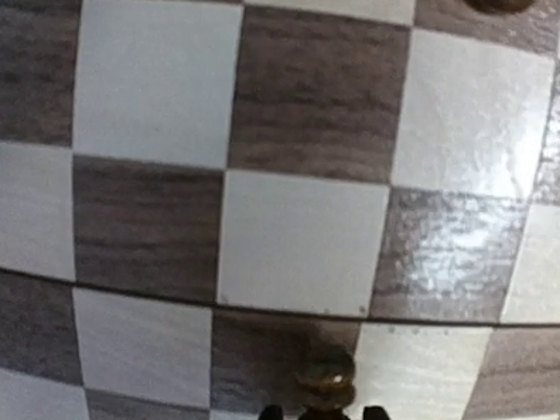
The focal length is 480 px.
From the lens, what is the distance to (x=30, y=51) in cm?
8.1

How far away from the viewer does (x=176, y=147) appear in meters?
0.086

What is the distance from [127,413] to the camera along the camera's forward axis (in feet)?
0.347

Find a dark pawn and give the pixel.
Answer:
(324,415)

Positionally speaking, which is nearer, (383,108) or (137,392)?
(383,108)

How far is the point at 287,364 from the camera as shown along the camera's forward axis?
3.92 inches

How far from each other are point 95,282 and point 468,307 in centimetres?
7.9

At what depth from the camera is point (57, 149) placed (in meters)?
0.086

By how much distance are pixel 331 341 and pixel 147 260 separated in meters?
0.041

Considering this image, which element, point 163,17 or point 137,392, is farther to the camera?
point 137,392

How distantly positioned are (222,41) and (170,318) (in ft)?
0.185

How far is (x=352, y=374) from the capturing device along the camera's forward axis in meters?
0.084

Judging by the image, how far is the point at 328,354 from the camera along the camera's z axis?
8.6cm

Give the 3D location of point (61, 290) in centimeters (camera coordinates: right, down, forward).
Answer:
(-4.7, 1.8, 9.5)

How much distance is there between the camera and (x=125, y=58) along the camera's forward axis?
81 millimetres

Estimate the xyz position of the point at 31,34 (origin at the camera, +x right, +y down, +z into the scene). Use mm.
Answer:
(-49, -33, 80)

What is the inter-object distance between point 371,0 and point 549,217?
2.26 inches
